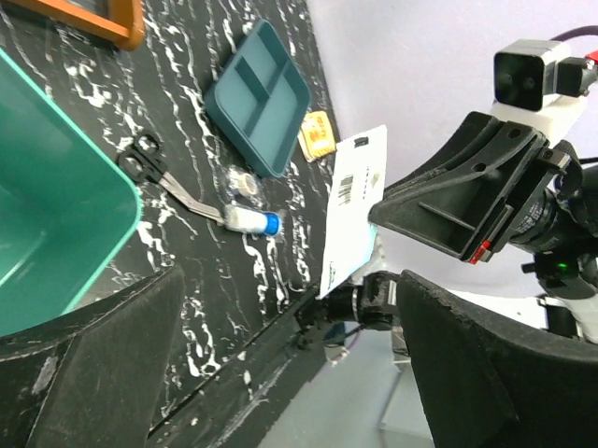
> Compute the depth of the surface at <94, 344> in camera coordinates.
0.083 meters
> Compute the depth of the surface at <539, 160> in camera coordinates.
0.242 meters
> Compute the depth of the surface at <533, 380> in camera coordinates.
0.063 meters
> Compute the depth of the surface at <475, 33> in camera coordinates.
0.654 meters
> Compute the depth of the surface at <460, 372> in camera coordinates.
0.090 meters
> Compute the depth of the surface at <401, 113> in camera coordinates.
0.756 meters
